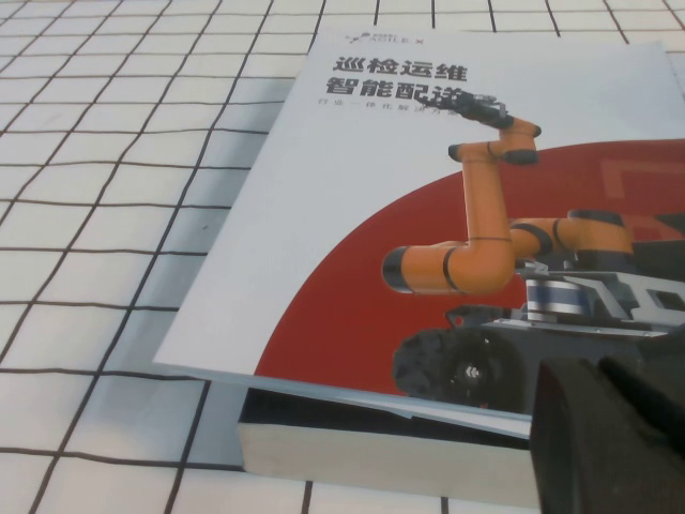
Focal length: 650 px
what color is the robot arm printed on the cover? orange and black
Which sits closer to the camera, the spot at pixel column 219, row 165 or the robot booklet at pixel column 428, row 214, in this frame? Between the spot at pixel column 219, row 165 and the robot booklet at pixel column 428, row 214, the one that comes first in depth is the robot booklet at pixel column 428, row 214.
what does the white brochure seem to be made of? glossy paper
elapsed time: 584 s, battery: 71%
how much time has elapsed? 584 seconds have elapsed.
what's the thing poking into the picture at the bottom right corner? a black gripper
